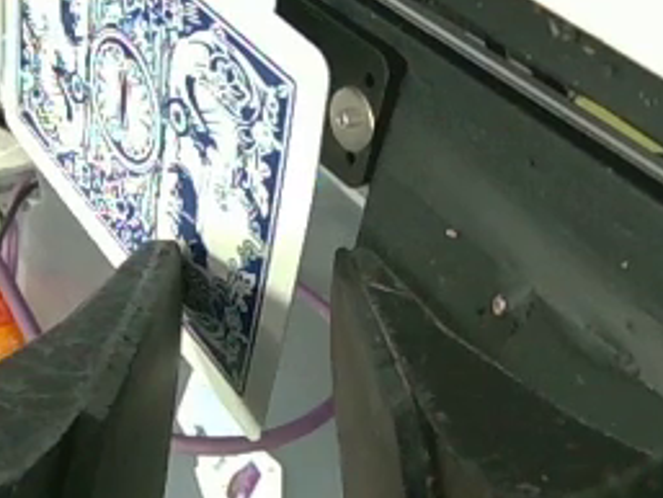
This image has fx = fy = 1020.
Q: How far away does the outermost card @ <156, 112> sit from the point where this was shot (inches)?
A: Looks like 5.9 in.
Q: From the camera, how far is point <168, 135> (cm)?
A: The depth is 15.0 cm.
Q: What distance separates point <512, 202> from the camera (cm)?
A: Close to 40.4 cm.
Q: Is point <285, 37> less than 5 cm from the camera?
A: no
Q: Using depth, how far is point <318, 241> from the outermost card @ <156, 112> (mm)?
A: Approximately 360 mm.
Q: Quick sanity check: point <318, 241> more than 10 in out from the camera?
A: yes
